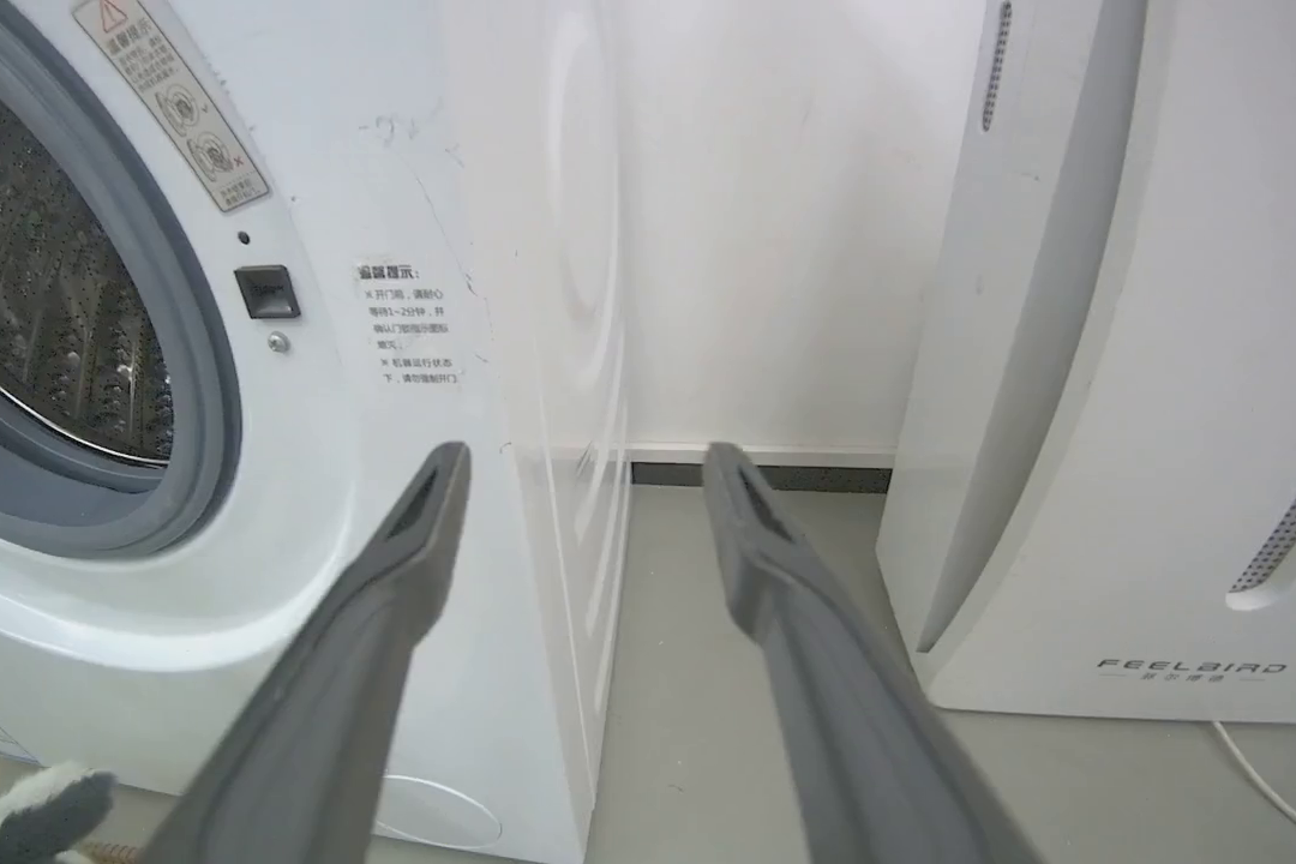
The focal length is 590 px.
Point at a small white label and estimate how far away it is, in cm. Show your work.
Location: (406, 304)
Edge pixels: (394, 262), (423, 387)
Size in pixels = sqrt((423 - 394)^2 + (387 - 262)^2) = 128 px
Physical size: about 4.8 cm
Distance = focal length * physical size / size in pixels = 590 * 4.8 / 128 = 22.1 cm
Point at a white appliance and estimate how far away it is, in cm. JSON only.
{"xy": [124, 343], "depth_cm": 60.4}
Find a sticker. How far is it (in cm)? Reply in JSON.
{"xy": [198, 145], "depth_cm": 21.4}
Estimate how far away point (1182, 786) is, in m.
0.476
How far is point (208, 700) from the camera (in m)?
0.396
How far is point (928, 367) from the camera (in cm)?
52.8
